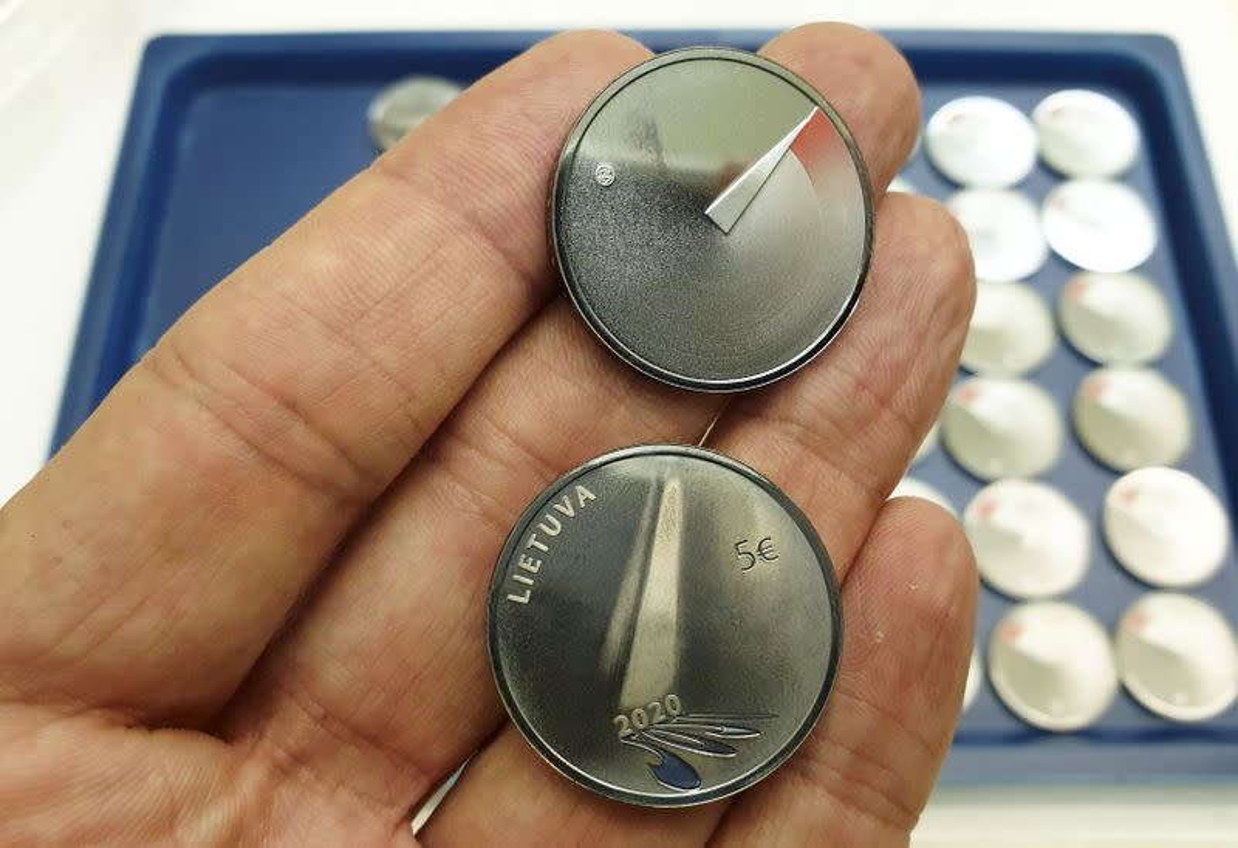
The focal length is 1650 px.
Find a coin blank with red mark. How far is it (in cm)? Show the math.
Position in the image: (1053, 666)
Edge pixels: (1009, 612), (1097, 718)
Size in the image = √((1097 − 1009)² + (718 − 612)²) = 138 px
Real size ≈ 2.8 cm
Depth = focal length × real size ÷ size in the image = 1650 × 2.8 ÷ 138 = 33.5 cm
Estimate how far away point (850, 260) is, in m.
0.287
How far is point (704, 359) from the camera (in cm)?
28.1
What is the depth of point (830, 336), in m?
0.285
